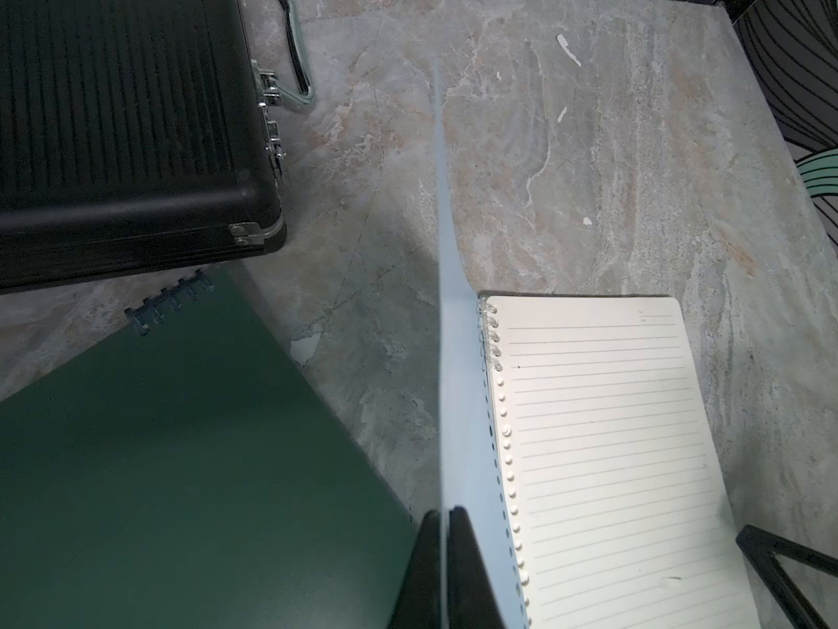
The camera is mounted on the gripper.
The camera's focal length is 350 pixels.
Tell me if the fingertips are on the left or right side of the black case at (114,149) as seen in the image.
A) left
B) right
B) right
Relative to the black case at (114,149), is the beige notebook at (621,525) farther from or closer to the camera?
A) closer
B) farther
B) farther
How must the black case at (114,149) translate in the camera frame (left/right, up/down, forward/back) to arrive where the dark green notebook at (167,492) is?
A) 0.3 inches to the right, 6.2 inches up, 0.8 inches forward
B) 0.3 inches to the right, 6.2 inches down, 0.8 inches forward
B) 0.3 inches to the right, 6.2 inches down, 0.8 inches forward
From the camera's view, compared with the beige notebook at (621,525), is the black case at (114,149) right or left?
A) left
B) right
A) left
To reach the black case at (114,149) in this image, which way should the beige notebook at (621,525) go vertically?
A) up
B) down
A) up
